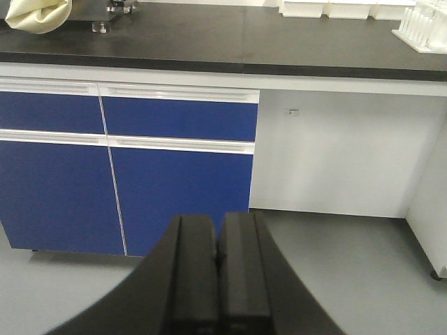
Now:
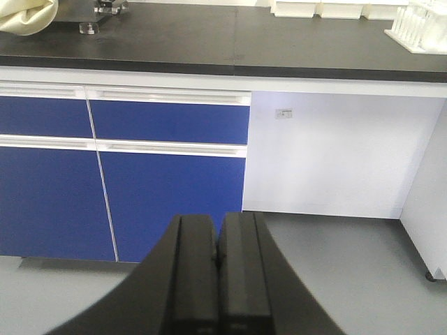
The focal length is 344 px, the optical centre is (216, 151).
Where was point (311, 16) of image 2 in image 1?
[318, 16]
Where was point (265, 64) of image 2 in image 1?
[273, 62]
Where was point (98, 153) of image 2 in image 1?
[110, 148]
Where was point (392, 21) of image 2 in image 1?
[399, 21]
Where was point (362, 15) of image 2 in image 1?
[369, 16]
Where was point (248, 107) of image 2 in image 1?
[256, 105]
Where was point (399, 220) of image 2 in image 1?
[405, 219]
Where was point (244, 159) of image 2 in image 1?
[251, 156]
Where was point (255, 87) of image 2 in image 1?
[264, 85]
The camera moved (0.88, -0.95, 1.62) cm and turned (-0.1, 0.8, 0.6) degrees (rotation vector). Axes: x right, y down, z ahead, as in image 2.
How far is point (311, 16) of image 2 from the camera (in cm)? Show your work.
Match in image 1: (318, 16)
Lens distortion: small
Without the rotation = (318, 16) rotated by (0.1, -0.8, -0.6) degrees = (311, 15)
Disparity in y = 15 - 16 = -1 px, too small to triangulate
Estimated depth: about 117.5 cm
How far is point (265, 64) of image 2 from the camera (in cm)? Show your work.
Match in image 1: (273, 62)
Lens distortion: small
Without the rotation = (273, 62) rotated by (0.1, -0.8, -0.6) degrees = (267, 61)
Disparity in y = 61 - 64 = -3 px, too small to triangulate
Estimated depth: about 75.2 cm
